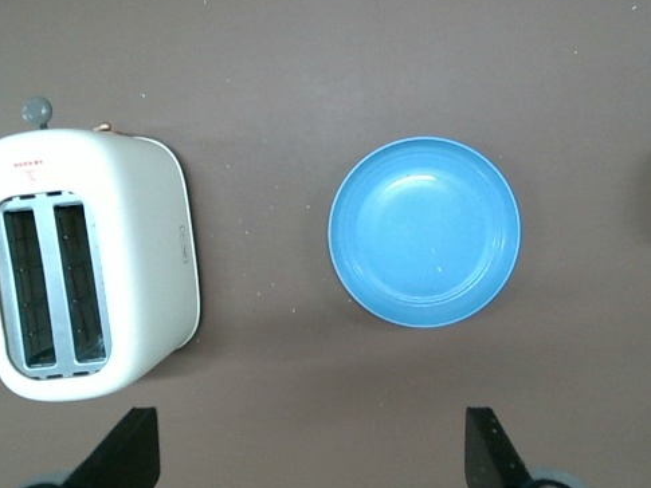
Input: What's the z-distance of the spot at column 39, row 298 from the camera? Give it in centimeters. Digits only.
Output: 45.0
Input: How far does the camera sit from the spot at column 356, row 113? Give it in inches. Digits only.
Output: 21.7
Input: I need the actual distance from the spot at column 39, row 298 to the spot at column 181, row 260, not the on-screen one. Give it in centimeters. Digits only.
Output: 12.8
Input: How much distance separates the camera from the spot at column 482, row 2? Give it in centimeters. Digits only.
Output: 52.8
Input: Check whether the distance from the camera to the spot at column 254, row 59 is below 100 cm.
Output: yes
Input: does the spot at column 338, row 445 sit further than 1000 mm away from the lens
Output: no
